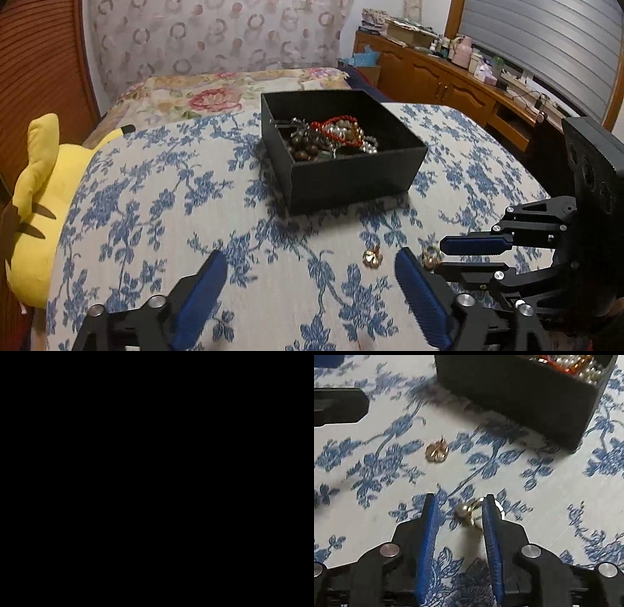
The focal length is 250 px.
[INFO] real distance the spot at (444, 536) to the spot at (497, 573): 2.5 in
[INFO] real distance the small gold earring seen at (469, 512) to the spot at (578, 493): 2.7 in
[INFO] real distance the spot at (412, 453) to the spot at (612, 528): 5.6 in
[INFO] real distance the spot at (554, 492) to the spot at (513, 402): 2.7 in
[INFO] the small gold earring seen at (469, 512) camera distance: 5.8 in
